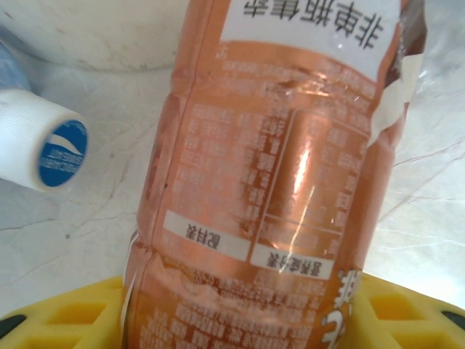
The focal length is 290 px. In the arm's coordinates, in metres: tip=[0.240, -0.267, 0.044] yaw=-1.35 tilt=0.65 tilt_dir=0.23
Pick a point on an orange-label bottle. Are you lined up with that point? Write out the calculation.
Orange-label bottle: pixel (283, 118)
Going straight down, the gripper lands at: (230, 283)
Error right in the picture ≈ 0.010 m
Error up in the picture ≈ 0.038 m
Picture right, in the arm's axes = (cos(yaw), sin(yaw)) = (cos(-1.35), sin(-1.35)) = (0.219, -0.976)
Picture up, in the arm's axes = (-sin(yaw), cos(yaw)) = (0.976, 0.219)
Move = error right × picture right + error up × picture up = 0.010 × (0.219, -0.976) + 0.038 × (0.976, 0.219) = (0.039, -0.001) m
Target = tip + move = (0.240, -0.267) + (0.039, -0.001) = (0.279, -0.268) m
Length of the move = √(0.039² + (-0.001)²) = 0.039 m
Lined up (within 0.02 m)? 0.039 ≥ 0.02, so no
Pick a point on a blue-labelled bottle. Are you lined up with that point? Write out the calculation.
Blue-labelled bottle: pixel (42, 134)
Going straight down, the gripper lands at: (230, 283)
Error right in the picture ≈ -0.056 m
Error up in the picture ≈ 0.045 m
Picture right, in the arm's axes = (cos(yaw), sin(yaw)) = (cos(-1.35), sin(-1.35)) = (0.219, -0.976)
Picture up, in the arm's axes = (-sin(yaw), cos(yaw)) = (0.976, 0.219)
Move = error right × picture right + error up × picture up = -0.056 × (0.219, -0.976) + 0.045 × (0.976, 0.219) = (0.032, 0.065) m
Target = tip + move = (0.240, -0.267) + (0.032, 0.065) = (0.272, -0.202) m
Length of the move = √(0.032² + 0.065²) = 0.072 m
Lined up (within 0.02 m)? 0.072 ≥ 0.02, so no
